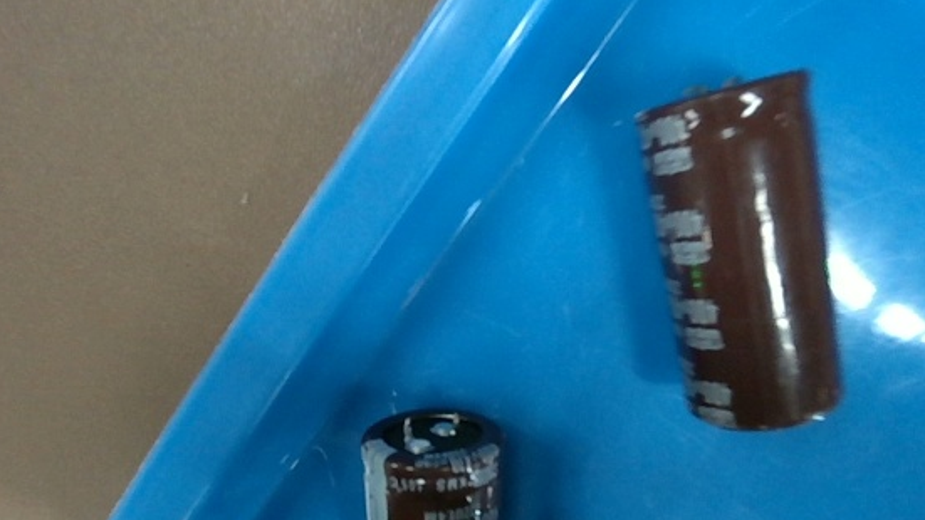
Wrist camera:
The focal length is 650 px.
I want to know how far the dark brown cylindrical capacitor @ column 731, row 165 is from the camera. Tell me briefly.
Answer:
Somewhere near 0.109 m.
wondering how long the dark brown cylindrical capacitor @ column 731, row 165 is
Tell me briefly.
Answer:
I'd guess 0.061 m.
